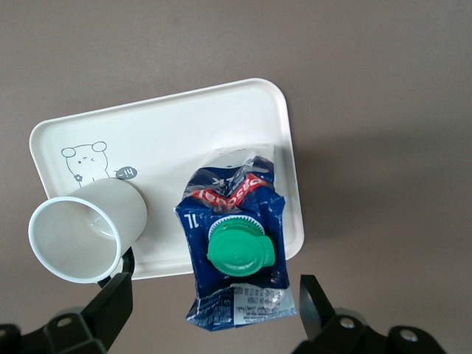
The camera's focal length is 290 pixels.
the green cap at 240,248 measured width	33 mm.
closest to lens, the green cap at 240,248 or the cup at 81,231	The green cap.
